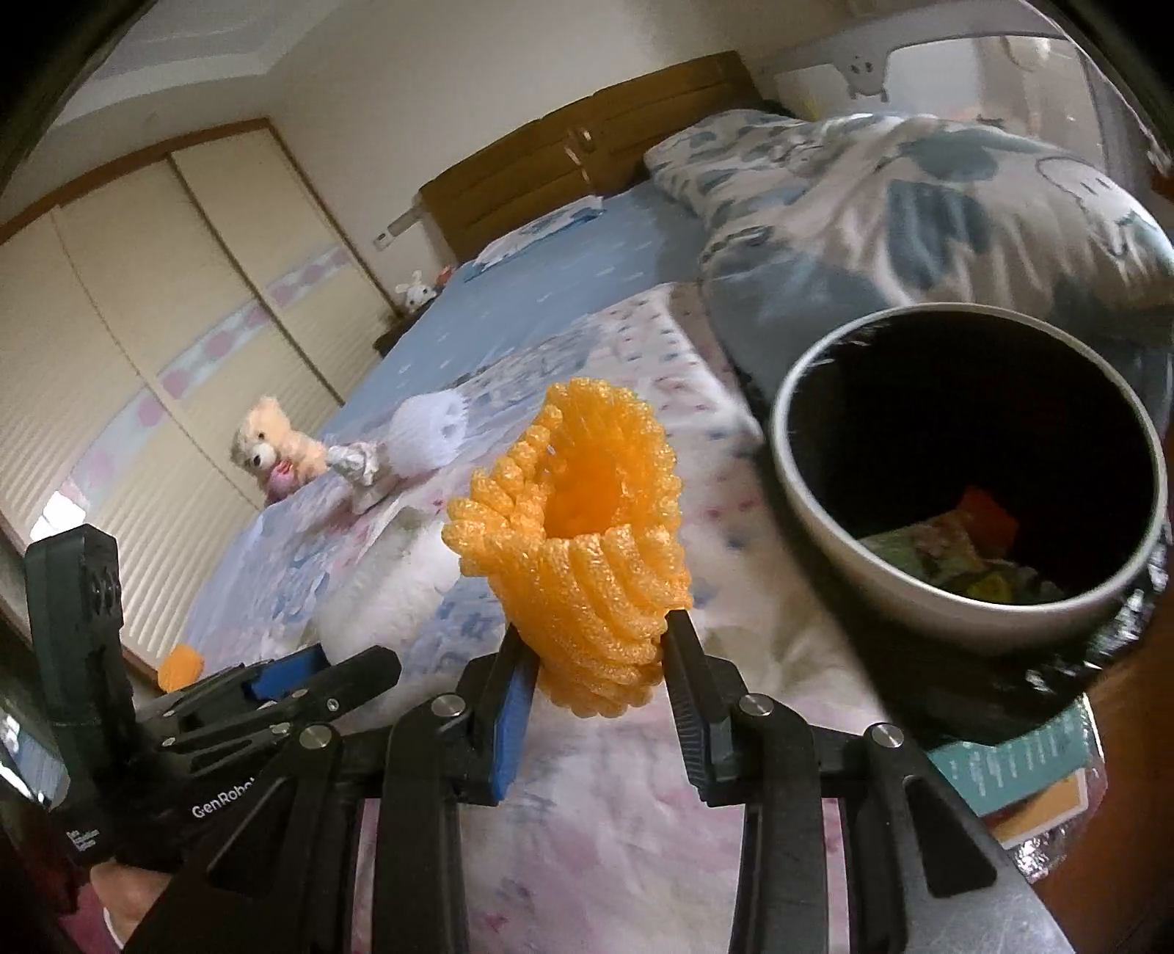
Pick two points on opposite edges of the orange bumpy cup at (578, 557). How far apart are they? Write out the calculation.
Real size ≈ 4.6 cm
Opposite edges: (504, 608), (680, 488)
Size in pixels = √((680 - 504)² + (608 - 488)²) = 213 px
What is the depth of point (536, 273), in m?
1.205
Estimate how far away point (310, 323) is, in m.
1.810
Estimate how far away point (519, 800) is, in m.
0.141
